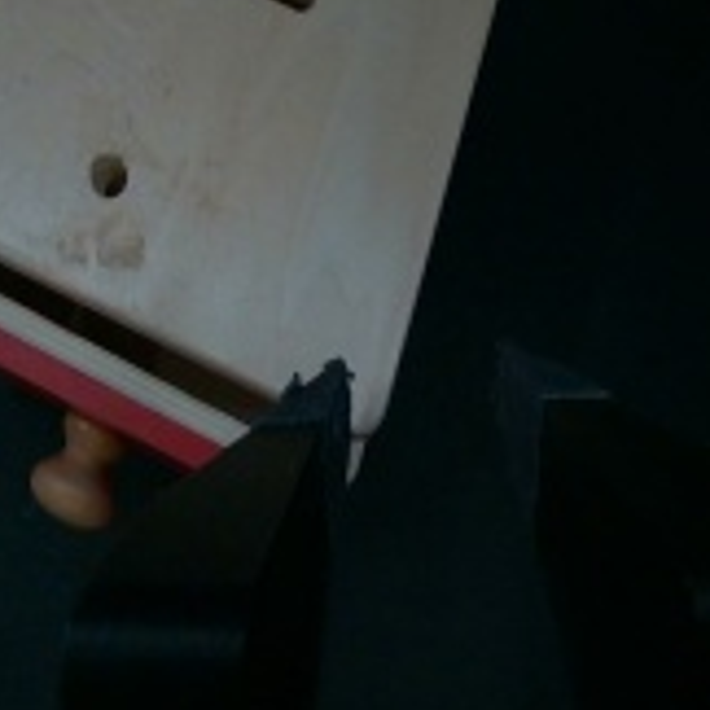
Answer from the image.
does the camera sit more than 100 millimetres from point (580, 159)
yes

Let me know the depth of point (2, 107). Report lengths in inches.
about 6.6 inches

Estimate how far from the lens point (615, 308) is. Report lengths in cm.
about 29.3 centimetres

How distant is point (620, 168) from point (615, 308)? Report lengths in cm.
about 5.1 centimetres

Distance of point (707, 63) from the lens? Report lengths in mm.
about 321 millimetres

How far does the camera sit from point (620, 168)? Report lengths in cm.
about 30.6 centimetres

